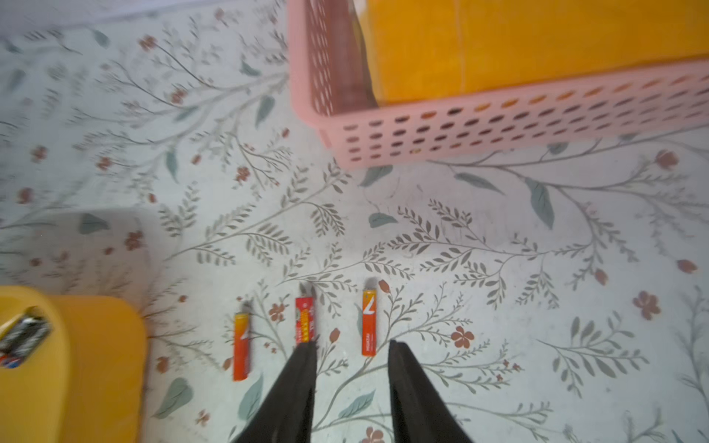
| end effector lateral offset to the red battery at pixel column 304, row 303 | 3.6 cm left |
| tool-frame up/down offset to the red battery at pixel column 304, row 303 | 4.6 cm down |
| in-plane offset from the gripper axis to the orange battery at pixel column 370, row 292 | 1.3 cm right / 4.1 cm down |
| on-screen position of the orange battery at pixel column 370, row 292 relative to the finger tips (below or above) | above |
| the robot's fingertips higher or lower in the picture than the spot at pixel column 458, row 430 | higher |
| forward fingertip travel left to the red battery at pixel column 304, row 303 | 7.3 cm |
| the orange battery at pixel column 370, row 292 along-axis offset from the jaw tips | 7.8 cm |
